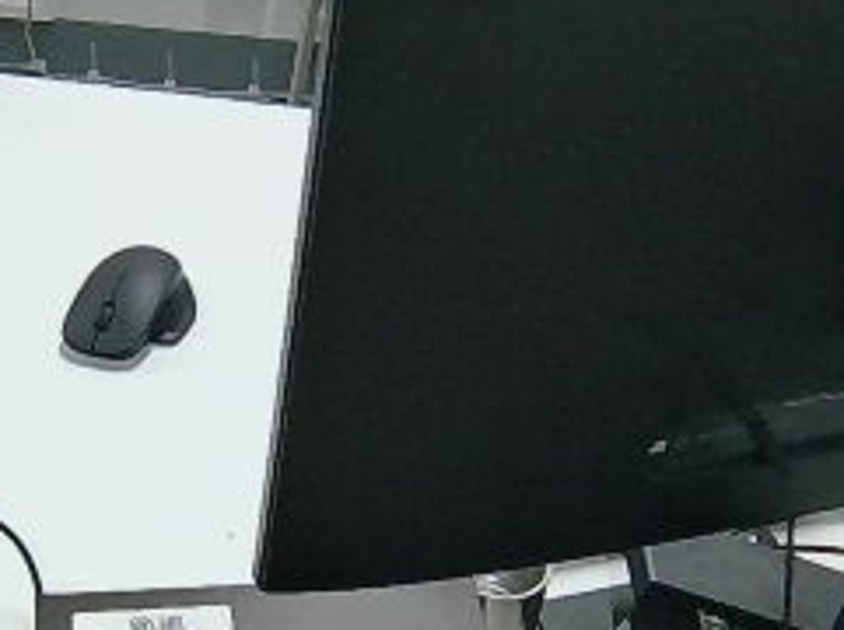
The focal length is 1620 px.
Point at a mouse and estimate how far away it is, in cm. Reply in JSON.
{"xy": [138, 299], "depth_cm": 105.1}
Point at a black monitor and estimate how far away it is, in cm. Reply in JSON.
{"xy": [751, 225], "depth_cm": 62.7}
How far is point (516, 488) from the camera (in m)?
0.716
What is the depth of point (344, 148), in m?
0.554
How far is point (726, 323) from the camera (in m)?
0.665
